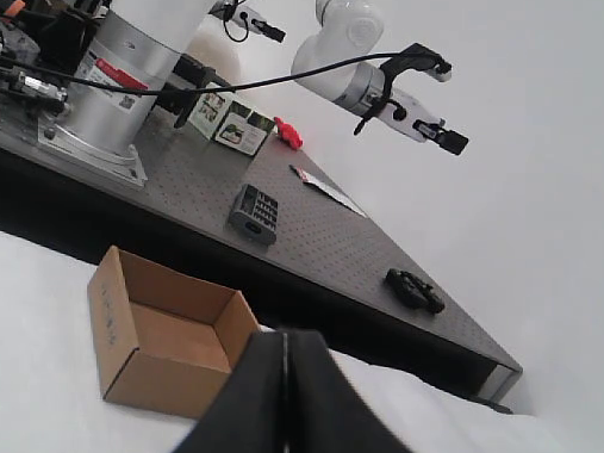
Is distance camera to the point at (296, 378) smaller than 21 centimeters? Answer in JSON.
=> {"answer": true}
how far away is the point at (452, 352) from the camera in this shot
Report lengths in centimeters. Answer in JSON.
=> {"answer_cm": 93}
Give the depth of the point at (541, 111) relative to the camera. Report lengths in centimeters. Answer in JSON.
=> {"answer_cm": 117}
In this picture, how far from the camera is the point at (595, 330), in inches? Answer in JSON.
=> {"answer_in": 38}
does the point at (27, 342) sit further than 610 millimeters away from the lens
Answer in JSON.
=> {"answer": false}
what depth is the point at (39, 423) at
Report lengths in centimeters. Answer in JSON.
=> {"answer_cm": 37}
